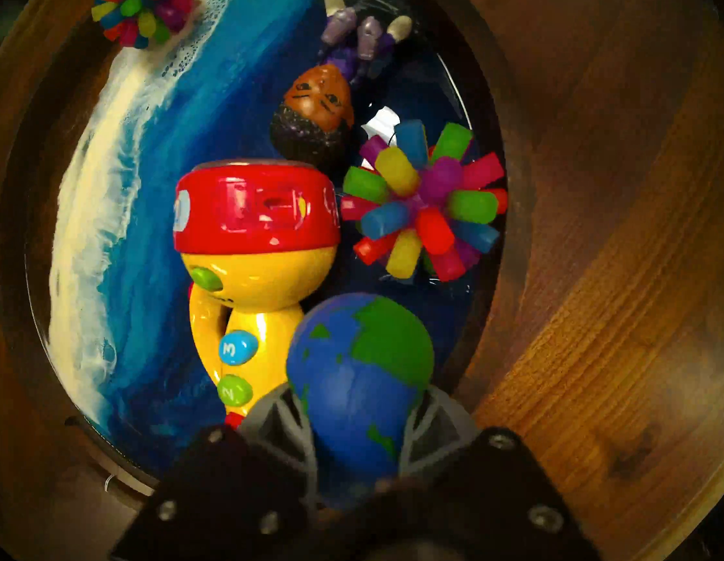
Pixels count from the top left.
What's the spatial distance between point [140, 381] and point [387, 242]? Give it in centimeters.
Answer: Estimated: 22.0 cm.
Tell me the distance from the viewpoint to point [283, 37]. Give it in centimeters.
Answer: About 18.7 cm.
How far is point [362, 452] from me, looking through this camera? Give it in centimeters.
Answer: Looks like 8.0 cm.
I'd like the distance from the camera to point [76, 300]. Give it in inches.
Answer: I'd estimate 8.9 in.
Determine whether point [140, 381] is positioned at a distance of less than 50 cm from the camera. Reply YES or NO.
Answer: YES.
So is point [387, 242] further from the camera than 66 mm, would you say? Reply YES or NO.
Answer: YES.
